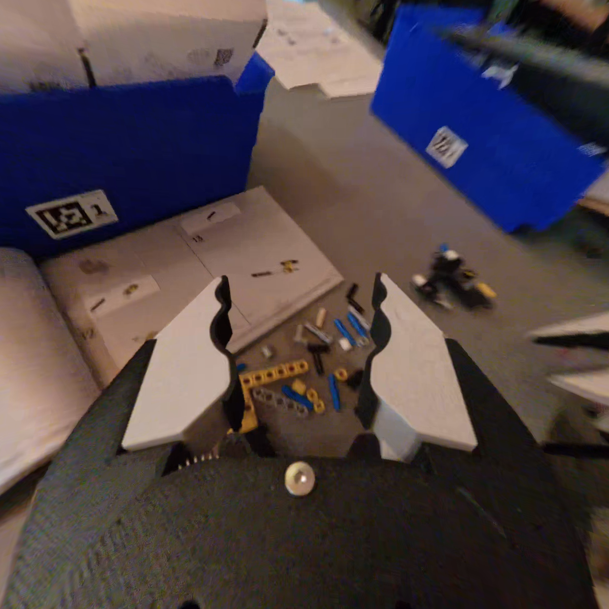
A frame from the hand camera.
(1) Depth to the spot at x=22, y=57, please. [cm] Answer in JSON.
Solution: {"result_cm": 10.0}
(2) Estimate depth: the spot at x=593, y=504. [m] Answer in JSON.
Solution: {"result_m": 0.686}
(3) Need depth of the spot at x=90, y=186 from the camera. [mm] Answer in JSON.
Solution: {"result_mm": 156}
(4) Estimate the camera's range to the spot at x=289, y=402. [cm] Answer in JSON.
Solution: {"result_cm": 17.4}
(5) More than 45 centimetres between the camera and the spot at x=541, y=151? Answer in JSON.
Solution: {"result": false}
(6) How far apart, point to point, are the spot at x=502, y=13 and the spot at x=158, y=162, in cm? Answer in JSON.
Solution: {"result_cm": 418.4}
